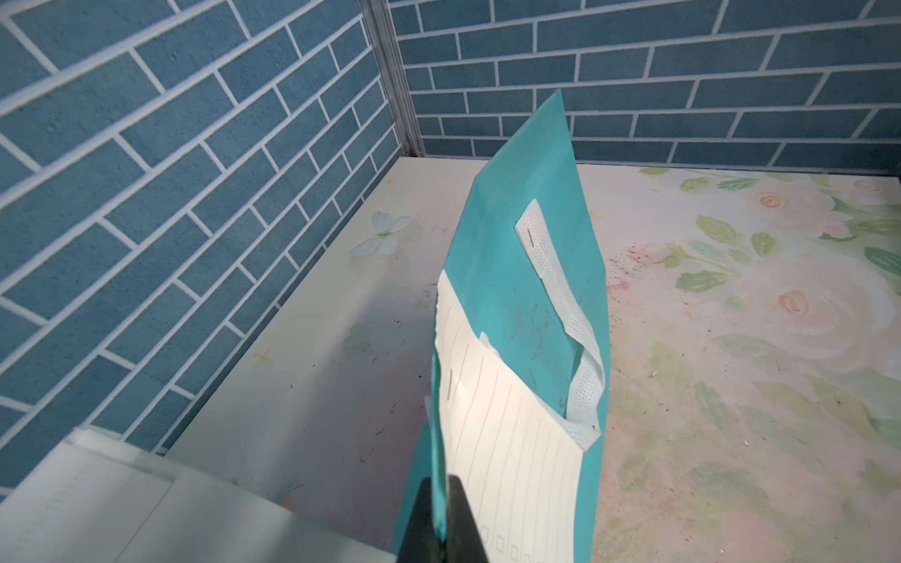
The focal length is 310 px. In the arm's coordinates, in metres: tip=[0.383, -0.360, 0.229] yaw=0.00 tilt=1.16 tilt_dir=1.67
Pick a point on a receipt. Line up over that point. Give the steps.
Receipt: at (507, 438)
Where the gripper would land: (440, 481)
Offset right in the image ≈ 0.020 m
Offset up in the image ≈ 0.020 m
Image right, in the arm's axes = (cos(yaw), sin(yaw)) = (cos(0.00), sin(0.00)) = (1.000, 0.000)
Image up, in the arm's axes = (-sin(yaw), cos(yaw)) = (0.000, 1.000)
Move = offset right · image right + offset up · image up = 0.020 · (1.000, 0.000) + 0.020 · (0.000, 1.000) = (0.020, 0.020) m
New position = tip + move = (0.383, -0.360) + (0.020, 0.020) = (0.403, -0.340) m
Distance to move = √(0.020² + 0.020²) = 0.028 m
Lined up before the move (within 0.02 m)? 0.028 ≥ 0.02, so no
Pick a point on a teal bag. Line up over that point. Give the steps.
Teal bag: at (516, 273)
Where the gripper would land: (440, 481)
Offset right in the image ≈ 0.036 m
Offset up in the image ≈ 0.099 m
Image right, in the arm's axes = (cos(yaw), sin(yaw)) = (cos(0.00), sin(0.00)) = (1.000, 0.000)
Image up, in the arm's axes = (-sin(yaw), cos(yaw)) = (0.000, 1.000)
Move = offset right · image right + offset up · image up = 0.036 · (1.000, 0.000) + 0.099 · (0.000, 1.000) = (0.036, 0.099) m
New position = tip + move = (0.383, -0.360) + (0.036, 0.099) = (0.419, -0.261) m
Distance to move = √(0.036² + 0.099²) = 0.105 m
Lined up before the move (within 0.02 m)? 0.105 ≥ 0.02, so no
